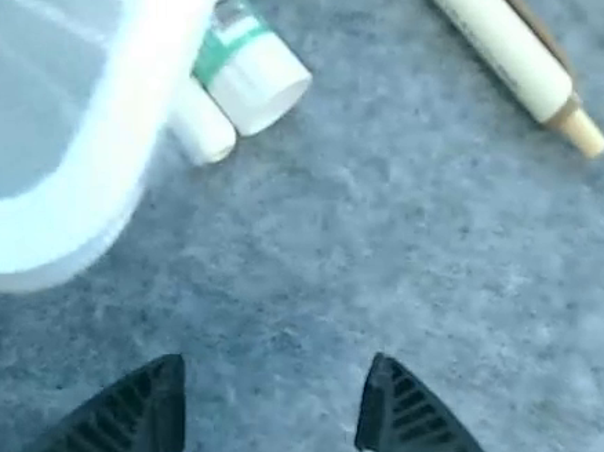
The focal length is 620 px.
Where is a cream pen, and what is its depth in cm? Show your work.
Pixel: (488, 29)
Opposite edges: (473, 49), (525, 5)
Size in pixels = √((525 − 473)² + (49 − 5)²) = 68 px
Real size ≈ 1.5 cm
Depth = focal length × real size ÷ size in pixels = 620 × 1.5 ÷ 68 = 13.7 cm
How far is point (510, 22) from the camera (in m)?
0.140
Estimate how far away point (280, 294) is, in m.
0.137
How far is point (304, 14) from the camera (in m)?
0.148
